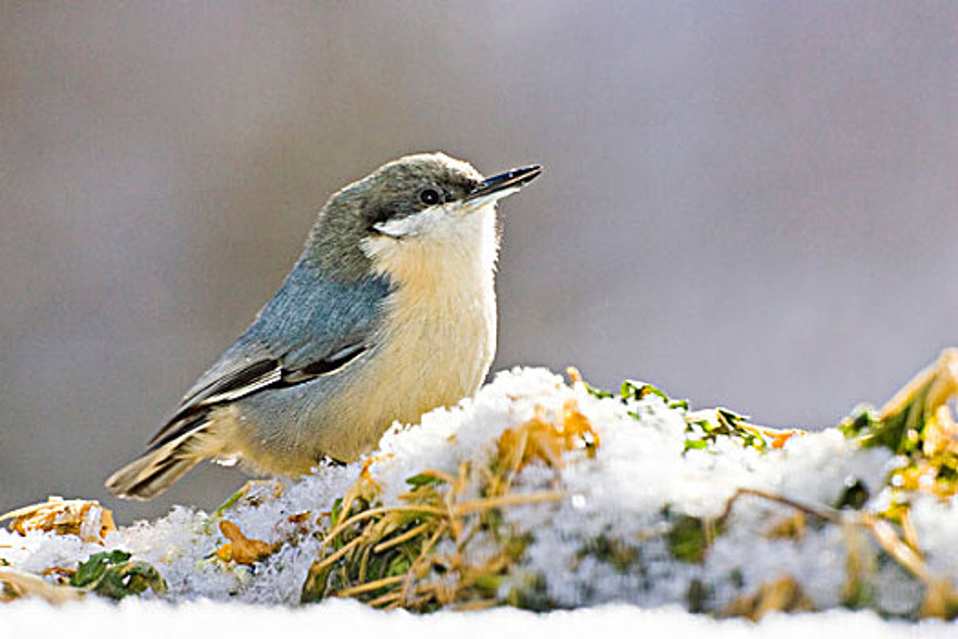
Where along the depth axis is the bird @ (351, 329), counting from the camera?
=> Somewhere near 12.3 inches.
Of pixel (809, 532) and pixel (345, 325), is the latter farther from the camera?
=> yes
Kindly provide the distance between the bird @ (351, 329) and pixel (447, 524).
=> approx 4.3 inches
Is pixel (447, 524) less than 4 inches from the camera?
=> no
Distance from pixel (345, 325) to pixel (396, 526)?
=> I get 4.1 inches.
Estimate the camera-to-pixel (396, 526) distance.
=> Estimated at 8.4 inches.
